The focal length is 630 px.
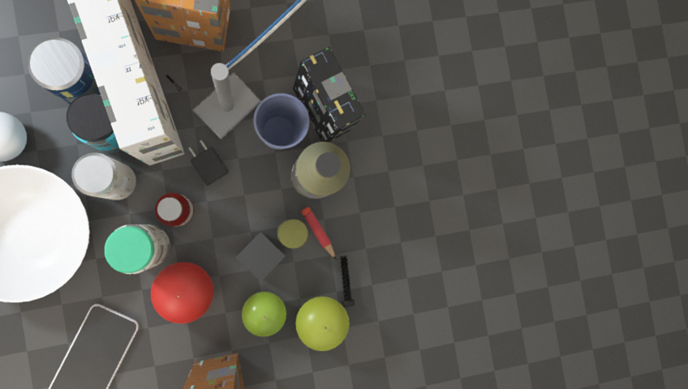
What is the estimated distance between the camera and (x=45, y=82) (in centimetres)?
77.2

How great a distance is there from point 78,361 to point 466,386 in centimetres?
56.3

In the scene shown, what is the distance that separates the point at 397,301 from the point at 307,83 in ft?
1.17

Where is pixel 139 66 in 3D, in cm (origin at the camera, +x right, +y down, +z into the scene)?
(-23.0, -14.4, 70.8)

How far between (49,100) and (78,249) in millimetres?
216

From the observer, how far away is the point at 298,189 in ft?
2.94

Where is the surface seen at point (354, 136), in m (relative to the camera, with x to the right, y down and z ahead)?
(0.016, -0.087, 0.947)

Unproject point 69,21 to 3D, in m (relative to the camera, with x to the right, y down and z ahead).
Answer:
(-0.391, -0.247, 0.897)

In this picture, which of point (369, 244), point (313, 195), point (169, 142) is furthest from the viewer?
point (369, 244)

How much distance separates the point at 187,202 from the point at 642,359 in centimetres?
74.2

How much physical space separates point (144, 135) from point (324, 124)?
243 mm

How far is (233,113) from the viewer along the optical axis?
35.76 inches

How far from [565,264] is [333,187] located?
42.3 cm

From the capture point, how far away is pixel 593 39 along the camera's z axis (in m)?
1.01

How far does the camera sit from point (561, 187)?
99.0 cm

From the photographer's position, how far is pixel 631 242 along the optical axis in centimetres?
100.3

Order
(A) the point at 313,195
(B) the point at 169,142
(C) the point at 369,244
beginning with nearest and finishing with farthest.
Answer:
1. (B) the point at 169,142
2. (A) the point at 313,195
3. (C) the point at 369,244

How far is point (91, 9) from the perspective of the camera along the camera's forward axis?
704mm

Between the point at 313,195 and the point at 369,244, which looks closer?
the point at 313,195

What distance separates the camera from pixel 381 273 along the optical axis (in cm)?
94.4

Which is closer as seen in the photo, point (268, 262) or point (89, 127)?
point (89, 127)

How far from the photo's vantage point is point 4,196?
860 mm

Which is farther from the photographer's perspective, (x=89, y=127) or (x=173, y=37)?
(x=173, y=37)
